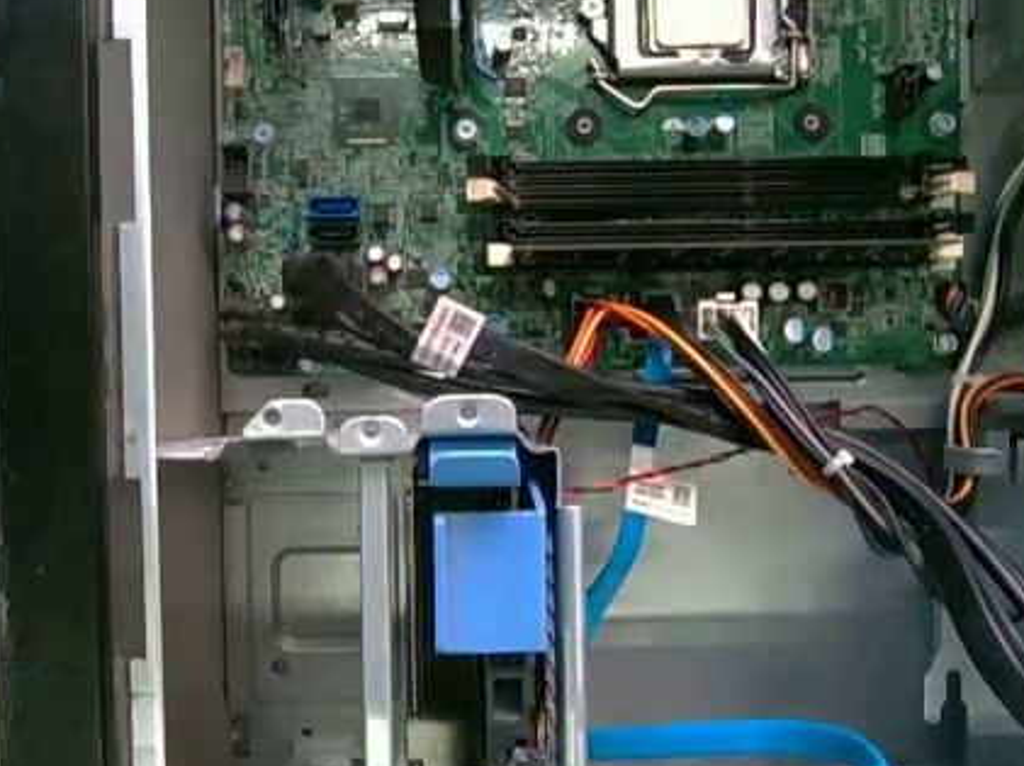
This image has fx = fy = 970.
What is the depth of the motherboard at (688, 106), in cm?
32.0
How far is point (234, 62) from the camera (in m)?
0.312
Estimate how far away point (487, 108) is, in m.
0.316
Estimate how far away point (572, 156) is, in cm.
31.5
